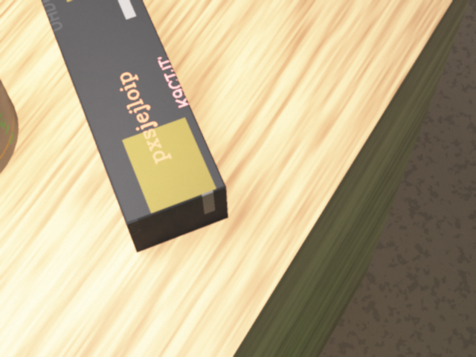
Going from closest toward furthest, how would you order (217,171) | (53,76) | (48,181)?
(217,171), (48,181), (53,76)

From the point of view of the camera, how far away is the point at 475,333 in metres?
1.081

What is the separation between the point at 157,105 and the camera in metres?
0.420

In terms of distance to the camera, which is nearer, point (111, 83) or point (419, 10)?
point (111, 83)

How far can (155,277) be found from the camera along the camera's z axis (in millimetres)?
422

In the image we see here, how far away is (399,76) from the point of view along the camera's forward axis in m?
0.472

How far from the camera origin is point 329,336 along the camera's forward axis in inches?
41.41

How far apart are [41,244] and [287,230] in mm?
129

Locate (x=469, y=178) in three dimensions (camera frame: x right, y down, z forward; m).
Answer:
(0.330, 0.001, 1.177)

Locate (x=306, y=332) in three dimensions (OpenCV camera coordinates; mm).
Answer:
(59, 134, 716)

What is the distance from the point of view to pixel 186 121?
41.6 centimetres

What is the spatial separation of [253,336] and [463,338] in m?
0.713

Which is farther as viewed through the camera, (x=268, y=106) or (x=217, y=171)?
(x=268, y=106)

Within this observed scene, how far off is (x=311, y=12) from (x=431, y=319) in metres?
0.694

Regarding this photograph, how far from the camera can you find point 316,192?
44.1 centimetres

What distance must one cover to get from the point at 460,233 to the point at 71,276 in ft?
2.687

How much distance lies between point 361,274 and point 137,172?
2.161ft

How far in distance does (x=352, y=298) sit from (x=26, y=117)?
0.718 meters

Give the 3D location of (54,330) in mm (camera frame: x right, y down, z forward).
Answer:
(-91, 76, 411)

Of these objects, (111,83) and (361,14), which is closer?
(111,83)

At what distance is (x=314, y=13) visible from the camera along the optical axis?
1.614 feet

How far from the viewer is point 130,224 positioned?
39.5 cm

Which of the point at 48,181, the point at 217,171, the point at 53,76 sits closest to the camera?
the point at 217,171
